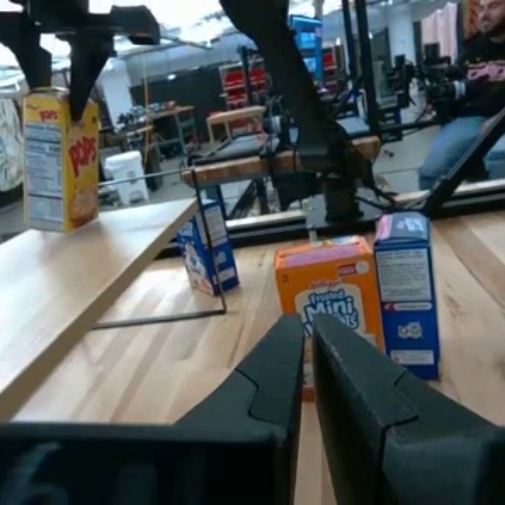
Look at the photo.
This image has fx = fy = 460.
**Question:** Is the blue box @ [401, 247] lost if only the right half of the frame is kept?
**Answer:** no

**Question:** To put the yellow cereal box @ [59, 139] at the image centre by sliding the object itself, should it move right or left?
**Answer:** right

